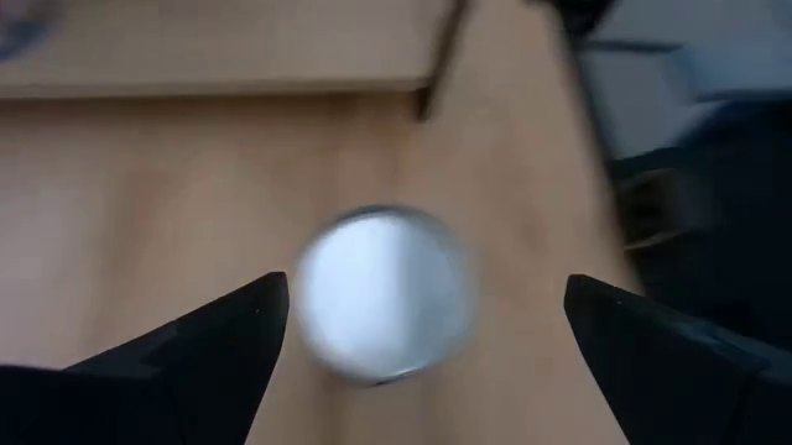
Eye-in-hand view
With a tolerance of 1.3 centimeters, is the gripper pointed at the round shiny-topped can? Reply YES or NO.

NO.

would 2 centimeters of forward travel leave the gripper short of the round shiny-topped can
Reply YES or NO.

YES.

